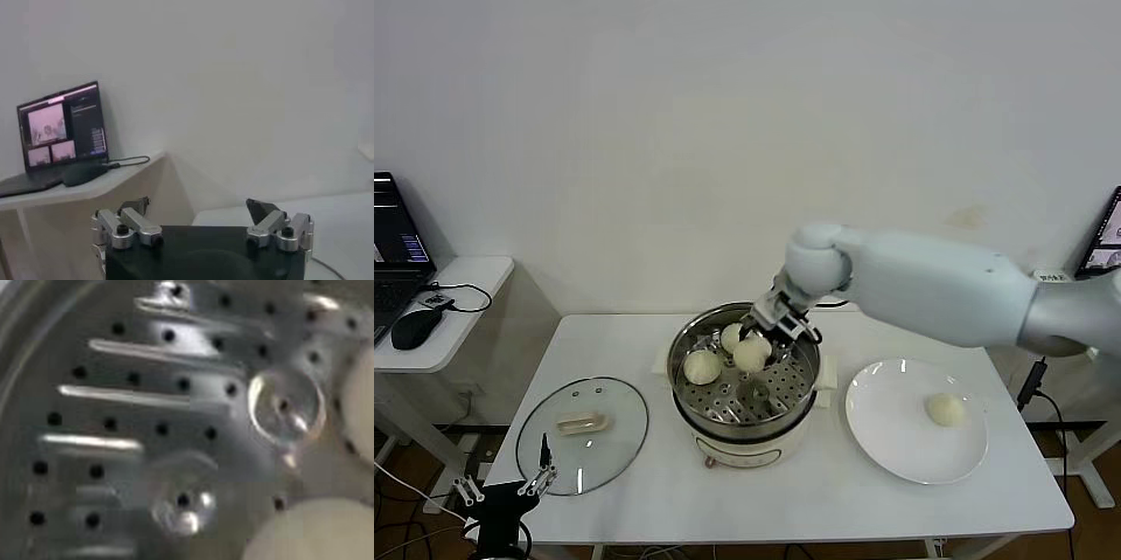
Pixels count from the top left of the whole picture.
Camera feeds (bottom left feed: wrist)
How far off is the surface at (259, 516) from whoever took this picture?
30.5 centimetres
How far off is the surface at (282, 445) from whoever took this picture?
31.1 centimetres
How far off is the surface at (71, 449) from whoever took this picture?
29.2 centimetres
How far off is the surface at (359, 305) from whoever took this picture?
33.1 centimetres
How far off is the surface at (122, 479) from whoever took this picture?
29.4 centimetres
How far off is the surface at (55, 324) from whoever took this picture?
29.3 centimetres
